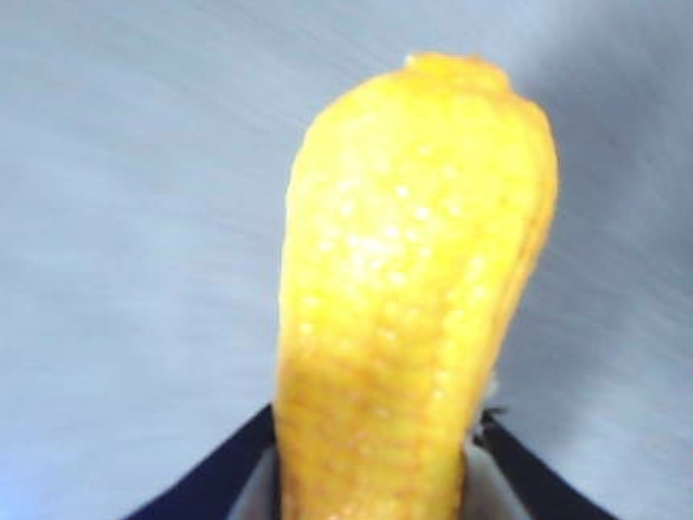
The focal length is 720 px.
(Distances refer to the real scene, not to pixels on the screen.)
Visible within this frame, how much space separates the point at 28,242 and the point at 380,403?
15.5cm

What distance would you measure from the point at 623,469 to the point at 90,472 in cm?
15.7

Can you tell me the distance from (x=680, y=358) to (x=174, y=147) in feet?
0.51

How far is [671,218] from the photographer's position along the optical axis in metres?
0.20

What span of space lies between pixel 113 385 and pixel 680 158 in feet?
0.57

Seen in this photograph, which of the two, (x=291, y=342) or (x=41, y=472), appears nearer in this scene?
(x=291, y=342)

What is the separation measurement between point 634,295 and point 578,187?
3.4 centimetres

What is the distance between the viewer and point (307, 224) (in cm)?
10.0

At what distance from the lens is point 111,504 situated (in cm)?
22.1

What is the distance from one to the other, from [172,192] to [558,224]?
11.1 cm

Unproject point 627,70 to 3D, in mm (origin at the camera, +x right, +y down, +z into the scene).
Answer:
(77, -52, 199)

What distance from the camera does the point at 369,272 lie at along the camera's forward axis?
0.10 meters

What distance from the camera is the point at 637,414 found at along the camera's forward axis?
0.665 feet

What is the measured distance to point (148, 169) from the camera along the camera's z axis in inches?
8.40

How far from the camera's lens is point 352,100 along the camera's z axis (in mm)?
100

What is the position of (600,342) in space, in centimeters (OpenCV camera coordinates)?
(7.2, 2.3, 20.3)

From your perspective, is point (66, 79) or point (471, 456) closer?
point (471, 456)

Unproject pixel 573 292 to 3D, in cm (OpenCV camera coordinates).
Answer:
(6.4, 0.9, 20.3)

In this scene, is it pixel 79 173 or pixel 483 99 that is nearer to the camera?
pixel 483 99

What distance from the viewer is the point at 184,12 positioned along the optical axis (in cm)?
21.0

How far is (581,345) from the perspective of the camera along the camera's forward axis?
20.4 cm
